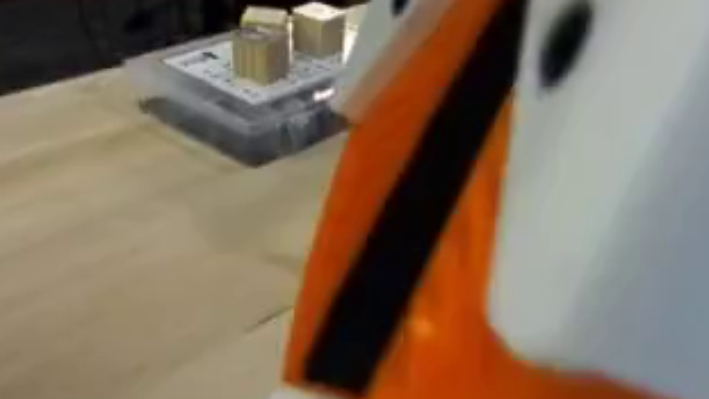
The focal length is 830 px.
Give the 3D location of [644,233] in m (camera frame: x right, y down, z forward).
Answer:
(0.019, 0.002, 0.052)

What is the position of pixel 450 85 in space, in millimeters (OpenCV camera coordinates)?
(13, -15, 113)

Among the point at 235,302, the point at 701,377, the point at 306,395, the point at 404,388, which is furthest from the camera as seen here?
the point at 235,302

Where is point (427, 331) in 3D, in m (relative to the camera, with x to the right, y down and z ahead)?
(0.007, 0.013, 0.078)

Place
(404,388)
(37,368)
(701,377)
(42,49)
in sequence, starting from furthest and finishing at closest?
1. (42,49)
2. (37,368)
3. (404,388)
4. (701,377)

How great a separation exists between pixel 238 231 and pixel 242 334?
95 mm

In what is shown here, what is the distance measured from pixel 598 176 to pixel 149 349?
0.38 meters

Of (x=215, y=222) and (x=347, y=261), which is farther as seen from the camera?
(x=215, y=222)

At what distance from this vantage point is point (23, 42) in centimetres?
273.7

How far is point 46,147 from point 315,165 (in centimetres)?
17.0

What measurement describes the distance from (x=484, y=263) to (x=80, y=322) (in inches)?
15.10

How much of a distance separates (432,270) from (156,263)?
0.40 meters

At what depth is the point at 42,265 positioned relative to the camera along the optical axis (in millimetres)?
464

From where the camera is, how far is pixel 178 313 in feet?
1.43

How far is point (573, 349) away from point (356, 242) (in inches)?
2.49

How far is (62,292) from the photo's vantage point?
44.6cm

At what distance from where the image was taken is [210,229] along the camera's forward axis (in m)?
0.50

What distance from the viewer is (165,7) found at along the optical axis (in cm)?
294.5

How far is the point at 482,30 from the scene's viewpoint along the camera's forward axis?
4.35 inches

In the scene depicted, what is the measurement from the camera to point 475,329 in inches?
2.78

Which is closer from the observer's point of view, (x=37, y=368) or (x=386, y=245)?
(x=386, y=245)

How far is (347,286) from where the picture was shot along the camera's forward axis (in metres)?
0.12
